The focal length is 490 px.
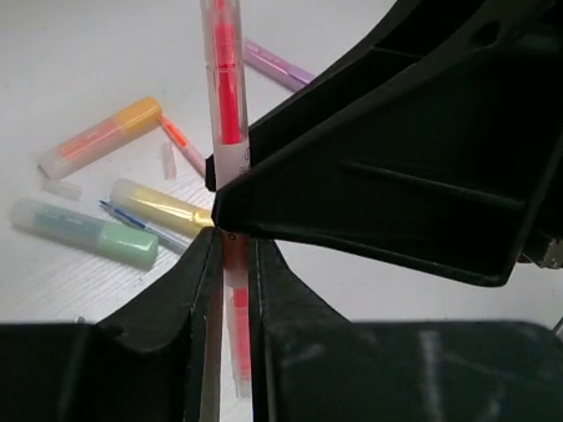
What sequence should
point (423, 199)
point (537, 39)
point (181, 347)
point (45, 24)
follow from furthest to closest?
point (45, 24) > point (423, 199) > point (537, 39) > point (181, 347)

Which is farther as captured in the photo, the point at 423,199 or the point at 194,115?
the point at 194,115

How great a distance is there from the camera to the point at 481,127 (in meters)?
0.13

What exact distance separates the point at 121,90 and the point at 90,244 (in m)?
0.16

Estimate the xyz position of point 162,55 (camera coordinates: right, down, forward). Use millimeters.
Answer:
(-123, -161, 492)

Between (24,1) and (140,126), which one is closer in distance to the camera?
(140,126)

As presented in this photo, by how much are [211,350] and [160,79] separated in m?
0.43

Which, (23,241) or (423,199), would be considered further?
(23,241)

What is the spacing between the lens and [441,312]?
0.45 metres

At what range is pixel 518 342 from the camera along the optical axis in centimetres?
3.5

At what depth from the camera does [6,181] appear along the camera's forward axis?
15.62 inches

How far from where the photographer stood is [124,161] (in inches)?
16.99

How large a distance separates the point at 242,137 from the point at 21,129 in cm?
36.8

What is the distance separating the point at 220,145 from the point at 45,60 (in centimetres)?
41.0

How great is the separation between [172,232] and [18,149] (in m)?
0.15

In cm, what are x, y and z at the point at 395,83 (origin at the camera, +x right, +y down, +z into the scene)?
(2.8, -3.2, 12.2)

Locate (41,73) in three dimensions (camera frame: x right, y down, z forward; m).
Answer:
(-0.229, -0.131, 0.448)

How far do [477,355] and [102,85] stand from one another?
0.48 metres

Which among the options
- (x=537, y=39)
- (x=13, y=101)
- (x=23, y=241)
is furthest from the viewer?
(x=13, y=101)

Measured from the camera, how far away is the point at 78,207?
0.40m

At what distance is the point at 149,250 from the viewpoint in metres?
0.39

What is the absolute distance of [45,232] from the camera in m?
0.38

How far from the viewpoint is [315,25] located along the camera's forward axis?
56.5 cm
